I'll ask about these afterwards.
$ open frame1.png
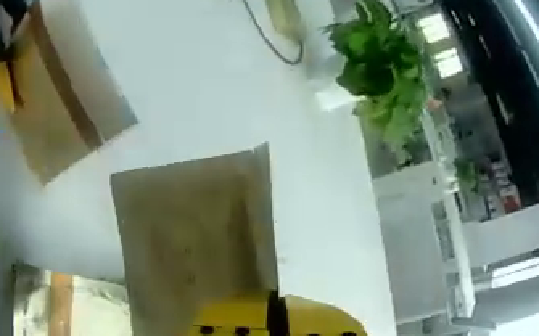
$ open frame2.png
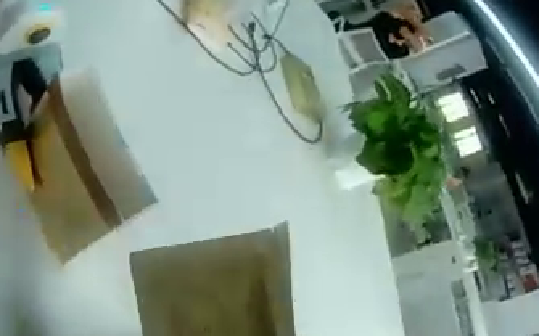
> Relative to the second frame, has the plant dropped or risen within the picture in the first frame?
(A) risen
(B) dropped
A
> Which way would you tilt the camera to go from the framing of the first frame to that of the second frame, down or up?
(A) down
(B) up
B
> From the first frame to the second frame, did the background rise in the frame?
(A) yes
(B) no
B
